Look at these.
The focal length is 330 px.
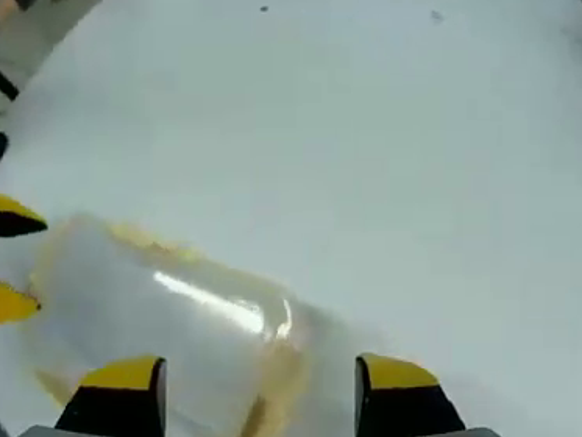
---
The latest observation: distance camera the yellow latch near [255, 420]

18.5 cm

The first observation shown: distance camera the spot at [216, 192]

26.0 cm

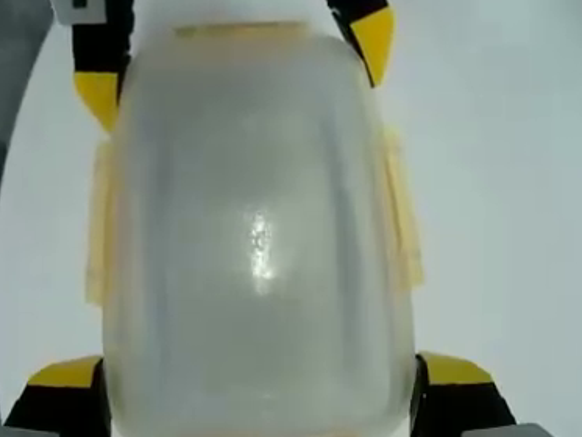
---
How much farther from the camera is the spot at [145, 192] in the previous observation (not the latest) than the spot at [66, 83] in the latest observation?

8.0 cm

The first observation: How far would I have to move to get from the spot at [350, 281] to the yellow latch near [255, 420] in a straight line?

11.1 cm

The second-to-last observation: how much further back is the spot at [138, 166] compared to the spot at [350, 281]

8.0 cm

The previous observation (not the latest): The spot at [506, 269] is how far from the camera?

18.9 cm

